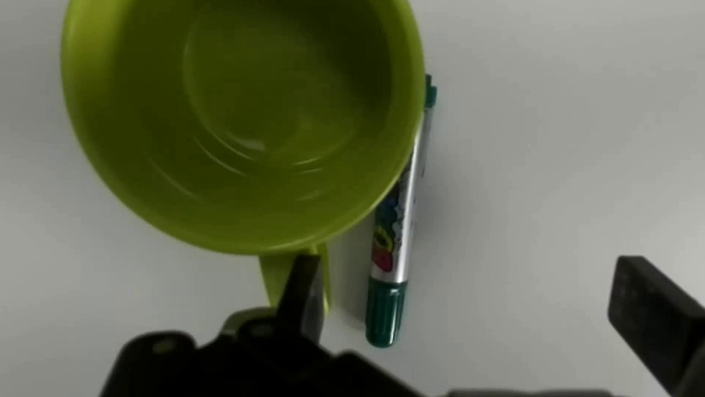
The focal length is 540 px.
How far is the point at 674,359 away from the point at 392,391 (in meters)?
0.081

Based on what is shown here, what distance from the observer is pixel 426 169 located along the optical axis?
0.771 ft

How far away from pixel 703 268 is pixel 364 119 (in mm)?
177

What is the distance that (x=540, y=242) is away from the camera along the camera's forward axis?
244 millimetres

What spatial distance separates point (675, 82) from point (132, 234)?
24.2cm

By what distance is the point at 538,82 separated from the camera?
0.227 meters

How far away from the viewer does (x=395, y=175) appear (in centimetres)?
14.5

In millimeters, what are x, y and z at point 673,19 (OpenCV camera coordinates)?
(133, -74, 223)

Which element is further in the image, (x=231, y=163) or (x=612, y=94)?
(x=612, y=94)

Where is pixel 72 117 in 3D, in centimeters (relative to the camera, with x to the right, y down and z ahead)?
(-6.5, -1.9, 12.9)

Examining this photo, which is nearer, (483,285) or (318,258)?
(318,258)

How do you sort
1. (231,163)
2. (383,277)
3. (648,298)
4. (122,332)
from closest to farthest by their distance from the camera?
(648,298)
(231,163)
(383,277)
(122,332)

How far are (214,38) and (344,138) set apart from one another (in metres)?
0.061

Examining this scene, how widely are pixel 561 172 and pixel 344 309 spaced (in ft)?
0.376

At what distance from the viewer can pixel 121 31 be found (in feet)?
0.465

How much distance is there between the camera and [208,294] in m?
0.245

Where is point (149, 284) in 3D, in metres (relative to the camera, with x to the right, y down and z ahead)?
(-0.090, 0.038, 0.243)

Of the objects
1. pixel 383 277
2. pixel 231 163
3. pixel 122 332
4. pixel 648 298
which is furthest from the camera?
pixel 122 332

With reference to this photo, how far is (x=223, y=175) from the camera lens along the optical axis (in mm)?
191

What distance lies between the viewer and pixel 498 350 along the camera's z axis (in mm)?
257

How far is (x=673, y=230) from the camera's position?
0.245 m

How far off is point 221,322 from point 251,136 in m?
0.090
